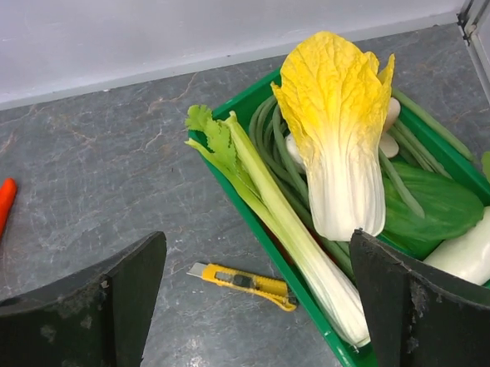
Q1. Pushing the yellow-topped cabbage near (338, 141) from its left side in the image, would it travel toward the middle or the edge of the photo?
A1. The edge.

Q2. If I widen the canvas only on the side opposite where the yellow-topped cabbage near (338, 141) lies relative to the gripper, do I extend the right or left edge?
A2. Left.

